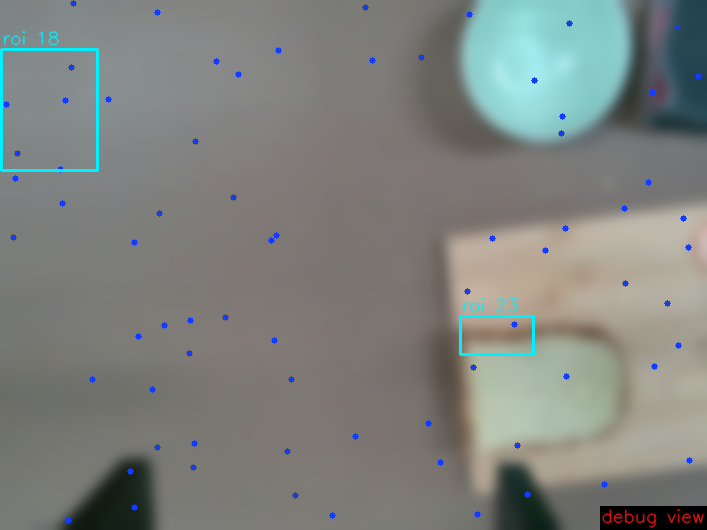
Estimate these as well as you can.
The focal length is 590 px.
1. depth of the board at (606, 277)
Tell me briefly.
Depth: 19.1 in.
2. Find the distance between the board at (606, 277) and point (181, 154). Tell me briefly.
Somewhere around 14.6 in.
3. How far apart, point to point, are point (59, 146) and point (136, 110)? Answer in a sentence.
It's about 2.9 in.
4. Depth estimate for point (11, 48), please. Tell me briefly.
18.6 in, roughly.
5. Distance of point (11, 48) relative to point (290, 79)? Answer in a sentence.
It's about 8.9 in.
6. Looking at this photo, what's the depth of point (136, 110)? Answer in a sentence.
That's 18.9 in.
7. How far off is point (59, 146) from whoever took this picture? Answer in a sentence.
The camera is 19.2 in from point (59, 146).
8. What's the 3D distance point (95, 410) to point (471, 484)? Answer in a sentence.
It's about 13.9 in.
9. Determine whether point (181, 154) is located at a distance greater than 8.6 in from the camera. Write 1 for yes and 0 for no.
1
